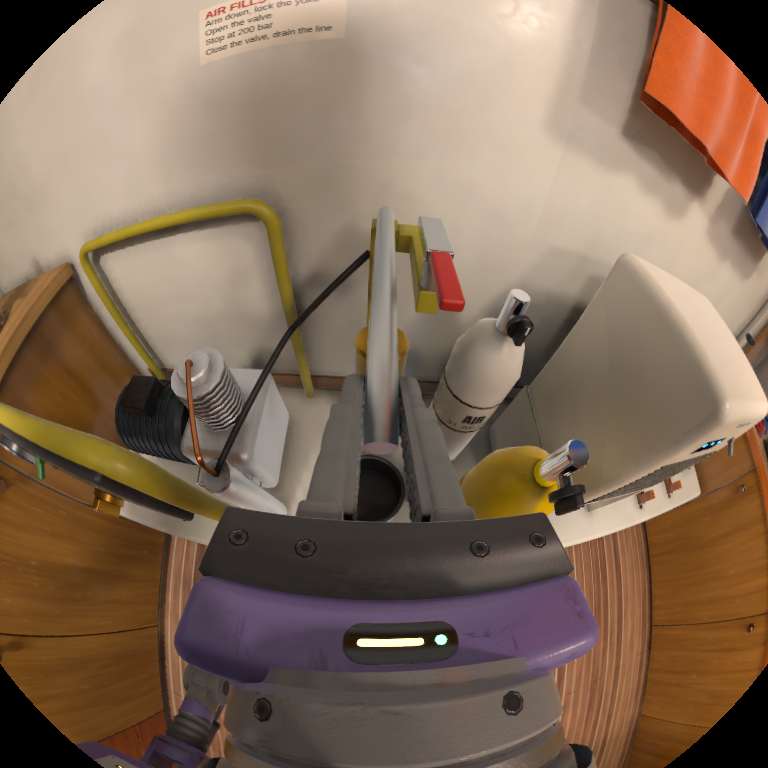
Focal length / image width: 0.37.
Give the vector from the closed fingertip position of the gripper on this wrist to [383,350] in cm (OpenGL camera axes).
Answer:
(0.2, 2.1, 1.2)

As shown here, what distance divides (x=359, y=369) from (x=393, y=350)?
39mm

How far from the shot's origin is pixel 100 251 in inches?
13.46

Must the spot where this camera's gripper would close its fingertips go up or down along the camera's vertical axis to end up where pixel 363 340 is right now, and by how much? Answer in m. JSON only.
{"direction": "up", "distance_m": 0.030}

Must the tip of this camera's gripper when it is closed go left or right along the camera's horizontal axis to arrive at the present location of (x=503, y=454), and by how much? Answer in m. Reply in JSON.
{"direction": "right", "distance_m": 0.133}

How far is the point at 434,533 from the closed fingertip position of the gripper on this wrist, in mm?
116

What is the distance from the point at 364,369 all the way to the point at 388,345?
3.2cm

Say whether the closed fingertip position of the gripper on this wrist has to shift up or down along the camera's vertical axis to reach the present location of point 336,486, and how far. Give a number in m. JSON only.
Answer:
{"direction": "down", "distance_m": 0.028}

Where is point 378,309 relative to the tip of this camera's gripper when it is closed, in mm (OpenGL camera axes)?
(-2, 49, -7)

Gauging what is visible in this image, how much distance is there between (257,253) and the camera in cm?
41.9

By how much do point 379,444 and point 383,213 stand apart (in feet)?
0.78

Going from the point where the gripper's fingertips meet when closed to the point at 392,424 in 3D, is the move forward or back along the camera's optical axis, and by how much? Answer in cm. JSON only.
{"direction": "back", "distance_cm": 3.4}

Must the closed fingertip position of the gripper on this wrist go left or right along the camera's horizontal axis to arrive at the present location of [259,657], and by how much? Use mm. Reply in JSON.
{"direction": "left", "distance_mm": 18}

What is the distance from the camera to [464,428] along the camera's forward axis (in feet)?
1.60

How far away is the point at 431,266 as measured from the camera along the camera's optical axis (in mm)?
188

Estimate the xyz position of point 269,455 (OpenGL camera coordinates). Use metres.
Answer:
(-0.228, -0.142, -0.528)

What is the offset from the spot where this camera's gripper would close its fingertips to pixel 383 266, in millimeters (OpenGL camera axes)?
(2, 90, -33)

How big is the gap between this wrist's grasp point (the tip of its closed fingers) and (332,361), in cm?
51.5

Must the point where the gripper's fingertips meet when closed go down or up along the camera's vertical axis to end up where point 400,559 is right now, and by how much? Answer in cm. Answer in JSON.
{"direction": "down", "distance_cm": 3.3}

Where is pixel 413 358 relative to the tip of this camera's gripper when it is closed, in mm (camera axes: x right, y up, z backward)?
(70, 61, -485)
